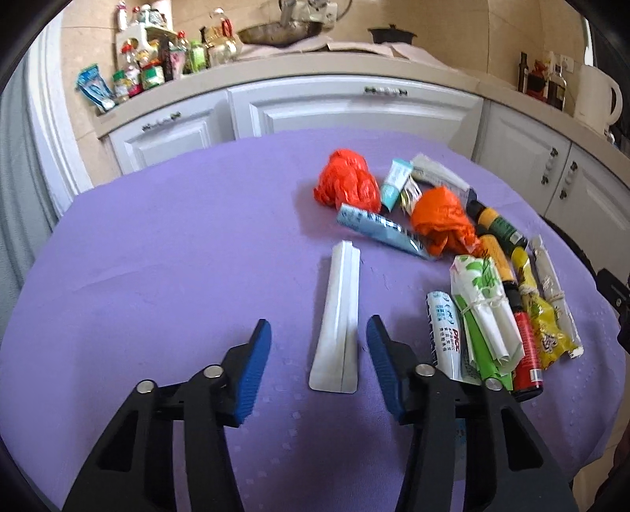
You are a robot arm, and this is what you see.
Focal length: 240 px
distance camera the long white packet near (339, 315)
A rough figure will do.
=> 13 cm
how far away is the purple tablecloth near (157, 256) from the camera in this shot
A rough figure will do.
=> 18 cm
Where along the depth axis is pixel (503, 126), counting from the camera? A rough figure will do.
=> 51 cm
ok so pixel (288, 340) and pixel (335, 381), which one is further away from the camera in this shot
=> pixel (288, 340)
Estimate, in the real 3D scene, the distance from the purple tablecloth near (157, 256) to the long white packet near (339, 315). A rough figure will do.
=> 17 cm
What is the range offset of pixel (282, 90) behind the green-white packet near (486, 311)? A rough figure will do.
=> 36 cm
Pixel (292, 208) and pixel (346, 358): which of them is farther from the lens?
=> pixel (292, 208)
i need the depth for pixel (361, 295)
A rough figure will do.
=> 15 cm
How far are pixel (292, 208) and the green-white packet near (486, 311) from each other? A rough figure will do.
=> 18 cm
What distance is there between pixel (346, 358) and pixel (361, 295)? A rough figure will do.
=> 5 cm
